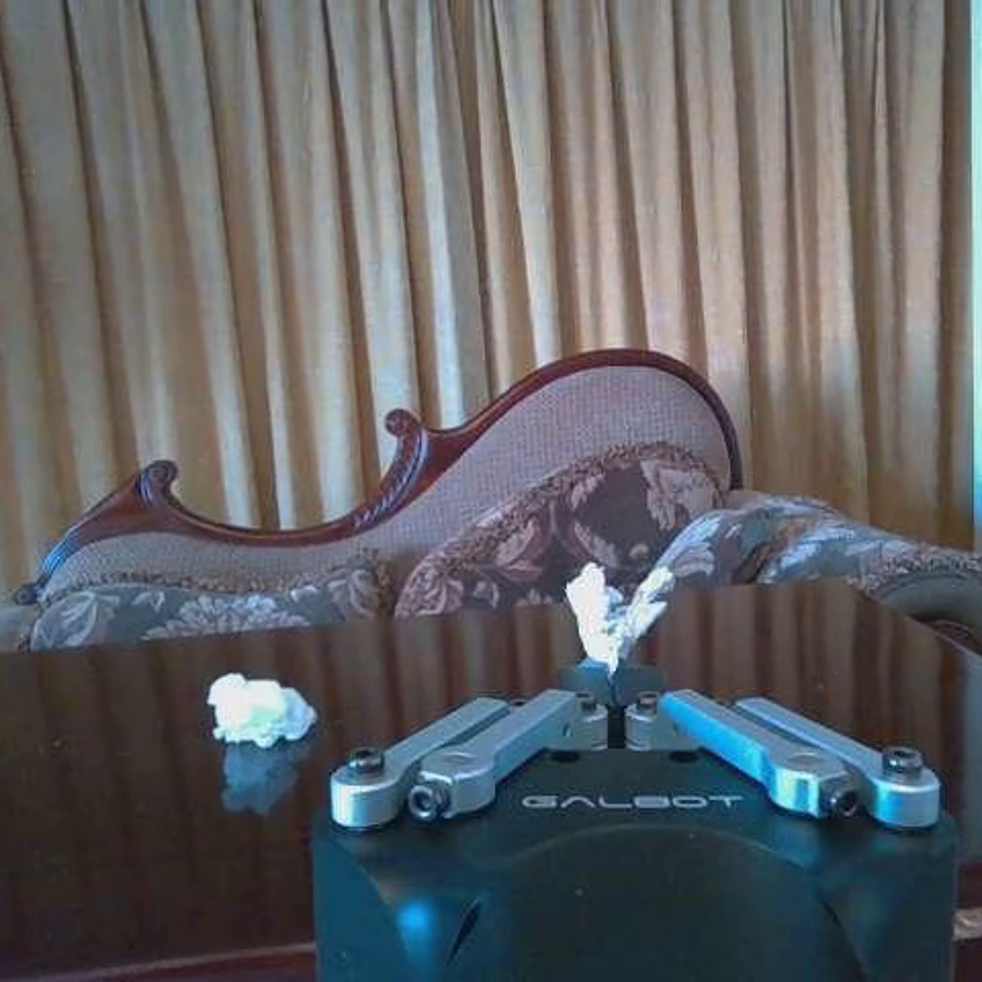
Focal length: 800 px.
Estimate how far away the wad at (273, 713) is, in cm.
47.9
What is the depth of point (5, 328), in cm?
224.3
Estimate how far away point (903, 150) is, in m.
2.507
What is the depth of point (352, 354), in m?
2.366
